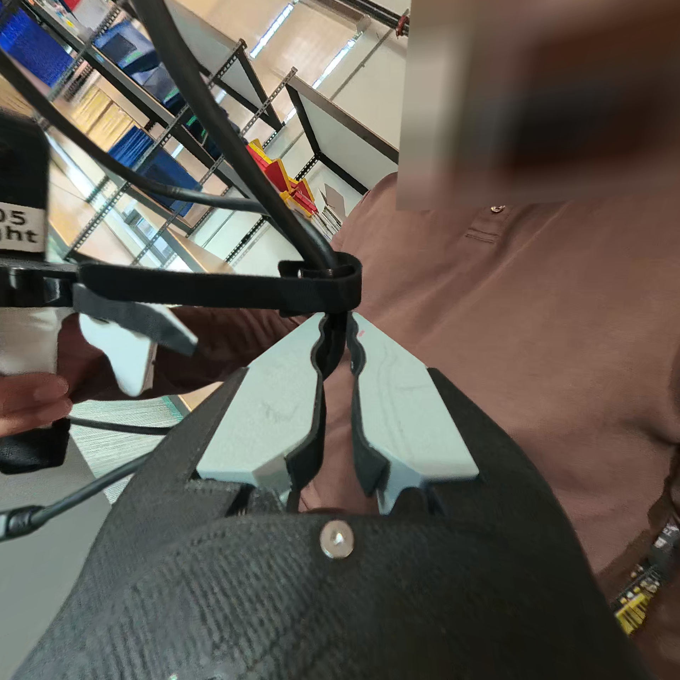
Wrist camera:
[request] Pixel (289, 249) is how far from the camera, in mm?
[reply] 2219 millimetres
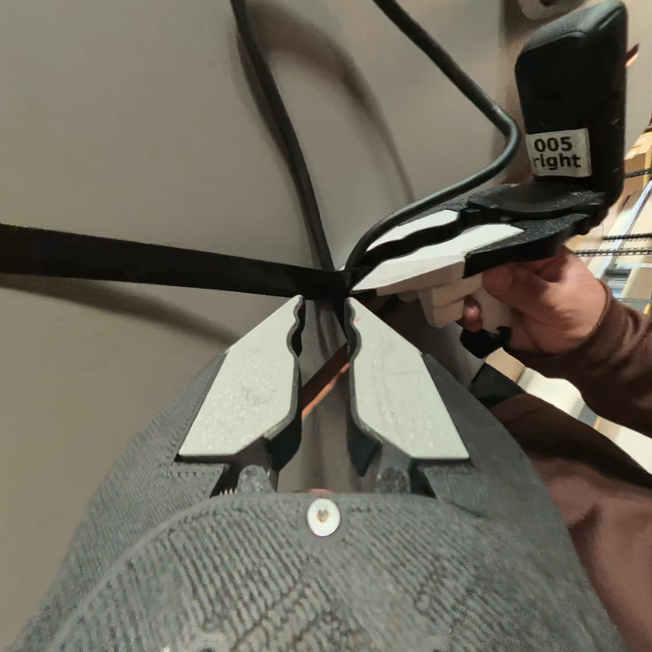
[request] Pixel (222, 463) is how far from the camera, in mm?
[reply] 63 millimetres
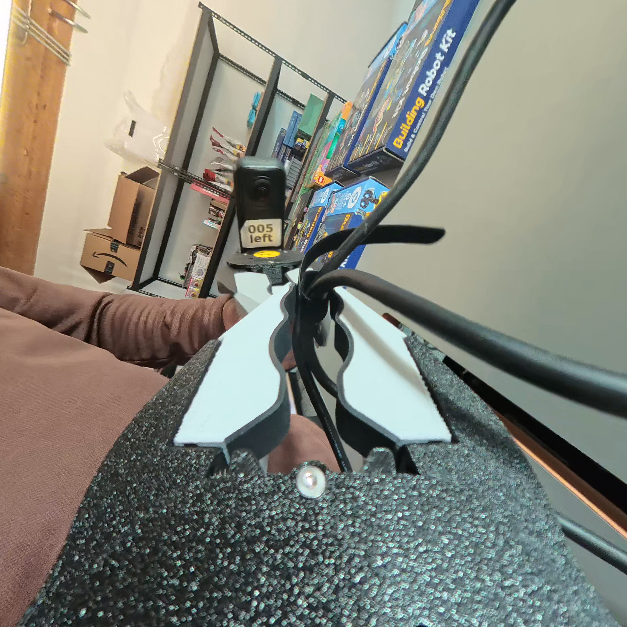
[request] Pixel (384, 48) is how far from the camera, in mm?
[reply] 684 millimetres
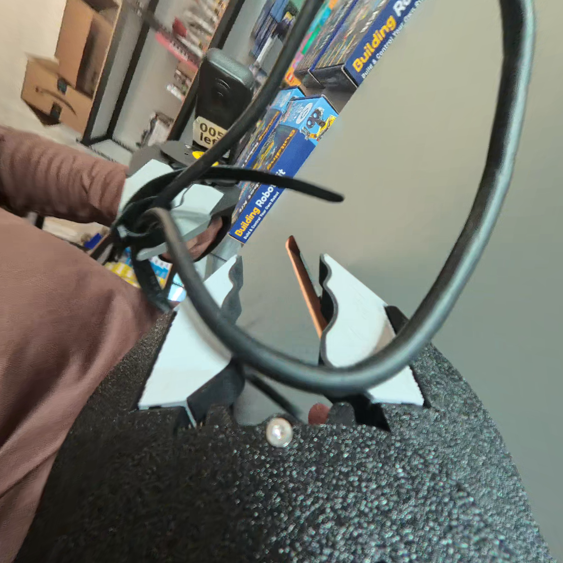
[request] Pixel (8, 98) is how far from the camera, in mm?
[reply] 2380 millimetres
